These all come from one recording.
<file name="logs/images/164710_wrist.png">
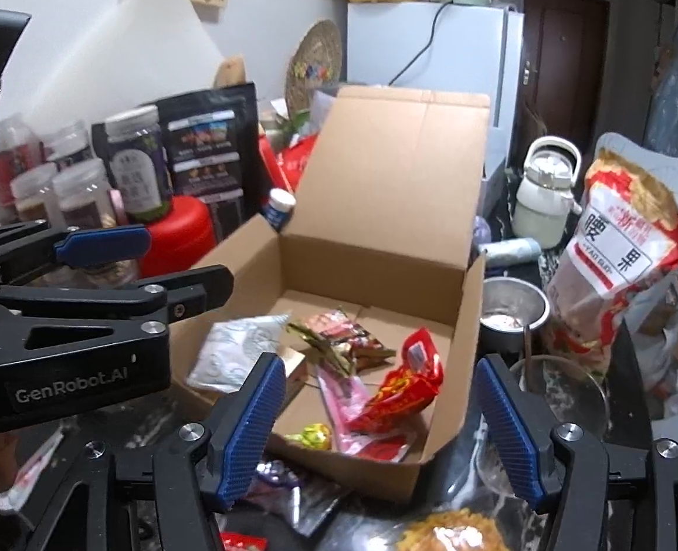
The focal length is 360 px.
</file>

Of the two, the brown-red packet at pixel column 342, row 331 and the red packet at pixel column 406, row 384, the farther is the brown-red packet.
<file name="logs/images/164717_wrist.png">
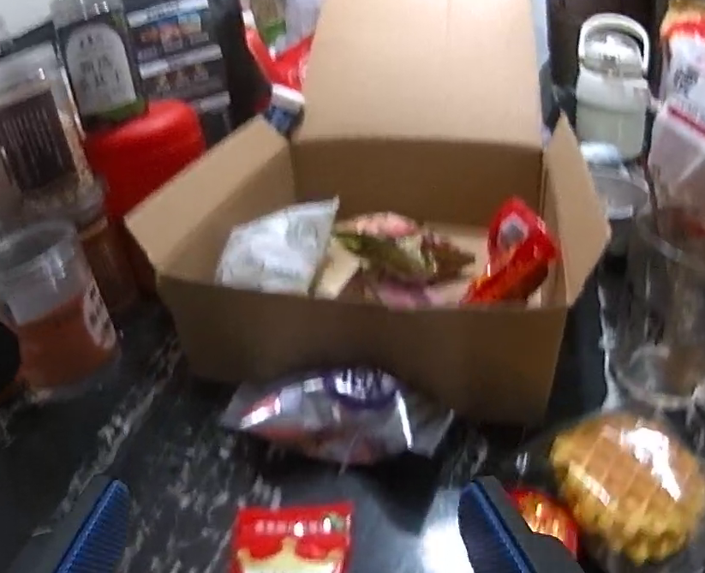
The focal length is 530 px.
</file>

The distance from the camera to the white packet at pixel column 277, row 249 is 0.324 m.
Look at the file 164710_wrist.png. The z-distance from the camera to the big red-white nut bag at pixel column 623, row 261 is 0.265 m.
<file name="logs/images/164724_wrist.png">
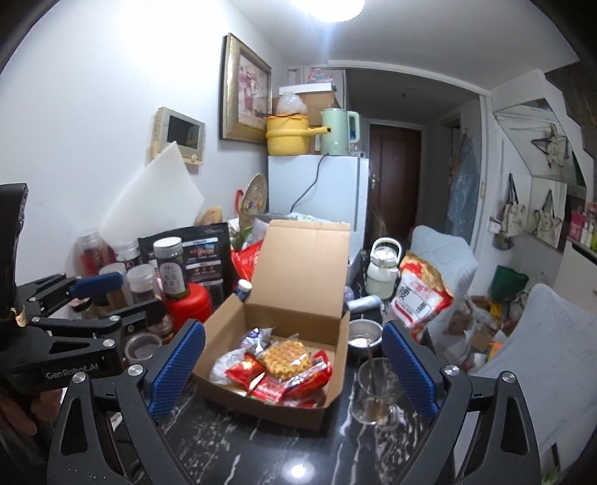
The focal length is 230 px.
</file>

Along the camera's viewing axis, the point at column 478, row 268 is 1.565 m out.
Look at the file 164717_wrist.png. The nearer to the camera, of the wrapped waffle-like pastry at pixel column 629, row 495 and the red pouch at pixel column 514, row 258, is the wrapped waffle-like pastry.
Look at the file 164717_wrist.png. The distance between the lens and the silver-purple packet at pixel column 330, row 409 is 0.273 m.
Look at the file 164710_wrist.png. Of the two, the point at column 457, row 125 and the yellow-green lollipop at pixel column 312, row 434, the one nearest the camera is the yellow-green lollipop at pixel column 312, row 434.
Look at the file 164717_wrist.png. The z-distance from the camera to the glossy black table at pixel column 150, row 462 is 0.289 m.
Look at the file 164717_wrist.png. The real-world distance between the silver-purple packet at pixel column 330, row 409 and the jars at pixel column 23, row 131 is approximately 0.281 m.
